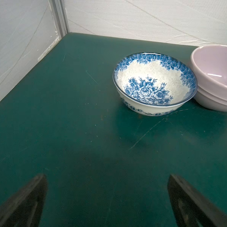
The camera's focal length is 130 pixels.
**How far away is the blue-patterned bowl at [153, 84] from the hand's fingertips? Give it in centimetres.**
18.6

